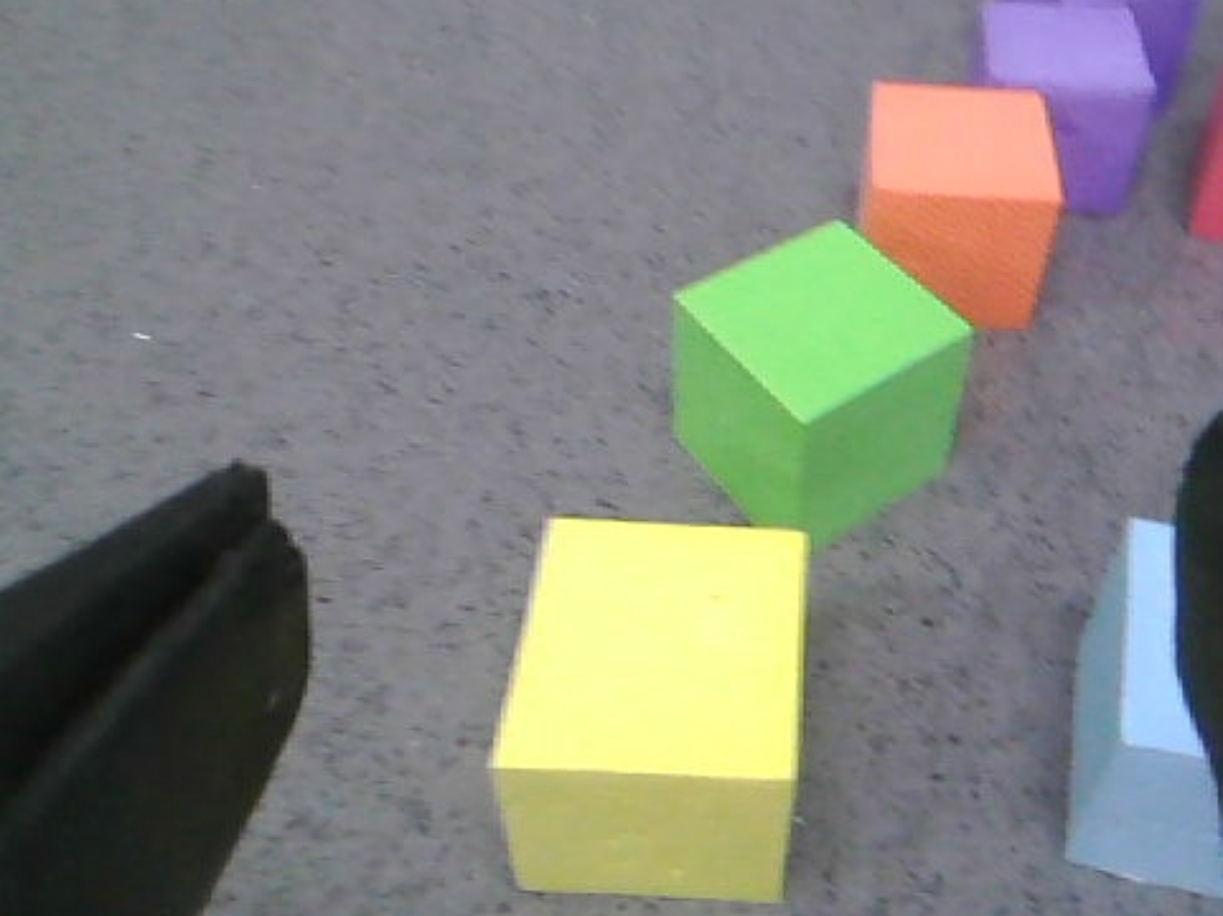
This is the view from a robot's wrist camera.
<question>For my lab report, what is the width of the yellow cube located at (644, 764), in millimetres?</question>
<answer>60</answer>
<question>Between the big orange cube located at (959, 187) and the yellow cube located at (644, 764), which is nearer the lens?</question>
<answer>yellow cube</answer>
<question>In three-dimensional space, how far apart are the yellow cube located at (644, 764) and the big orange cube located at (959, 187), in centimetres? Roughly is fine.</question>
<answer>21</answer>
